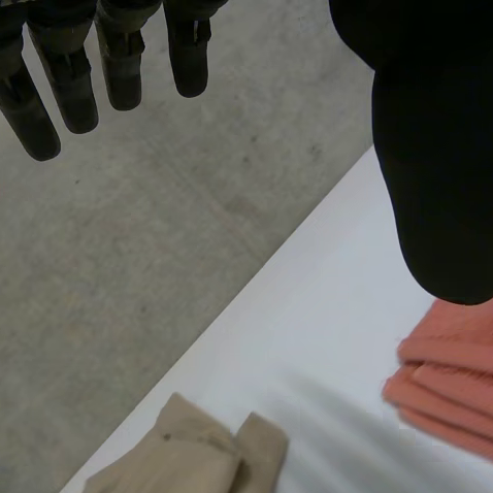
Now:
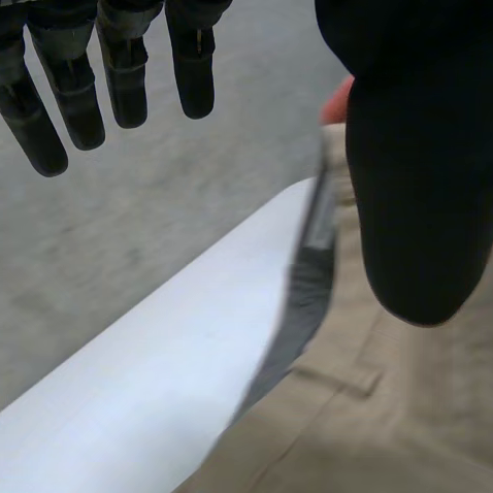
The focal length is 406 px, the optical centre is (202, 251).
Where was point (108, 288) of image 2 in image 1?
[299, 184]
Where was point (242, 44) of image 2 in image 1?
out of view
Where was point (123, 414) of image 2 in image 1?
[355, 259]
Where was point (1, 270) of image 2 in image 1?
[211, 183]
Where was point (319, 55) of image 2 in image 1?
out of view
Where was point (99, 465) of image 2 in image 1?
[350, 291]
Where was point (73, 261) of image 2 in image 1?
[264, 165]
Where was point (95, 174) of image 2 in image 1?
[266, 84]
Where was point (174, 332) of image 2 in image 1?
[379, 197]
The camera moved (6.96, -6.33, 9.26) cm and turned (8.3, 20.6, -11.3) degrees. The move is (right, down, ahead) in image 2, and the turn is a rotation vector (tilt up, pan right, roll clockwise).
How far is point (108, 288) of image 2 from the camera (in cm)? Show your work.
In image 1: (299, 184)
Lens distortion: small
With the camera's turn undone = (299, 184) rotated by (-8.3, -20.6, 11.3) degrees = (157, 250)
Parallax in x = 157 - 108 = 49 px
Pixels from centre = 157 - 202 = -45 px
Depth = (focal length * move right - pixels from centre * move ahead) / parallax = (406 * 6.96 - (-45) * 9.26) / 49 = (2825.76 - (-416.7)) / 49 = 3242.46 / 49 = 66.2 cm
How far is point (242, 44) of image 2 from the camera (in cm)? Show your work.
In image 1: out of view, so can't triangulate
Depth ≈ 88.2 cm
